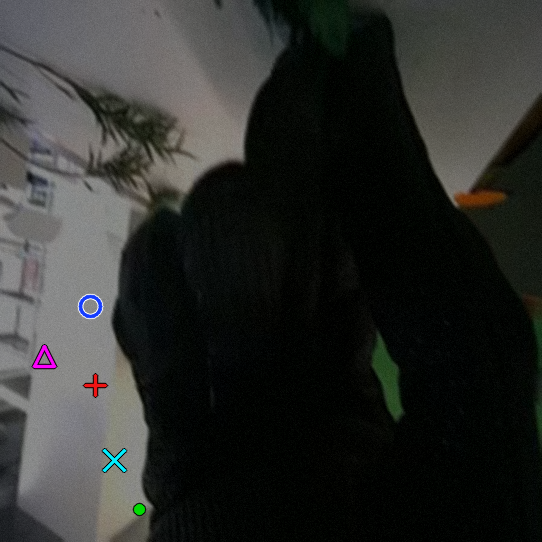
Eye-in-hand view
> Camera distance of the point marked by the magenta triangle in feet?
9.5
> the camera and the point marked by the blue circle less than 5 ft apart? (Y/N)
N
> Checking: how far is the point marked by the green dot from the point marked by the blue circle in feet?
4.6
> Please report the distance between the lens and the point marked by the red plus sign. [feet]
9.1
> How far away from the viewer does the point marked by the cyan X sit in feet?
9.2
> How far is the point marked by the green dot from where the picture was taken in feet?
10.1
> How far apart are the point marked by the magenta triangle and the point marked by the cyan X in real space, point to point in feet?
3.3
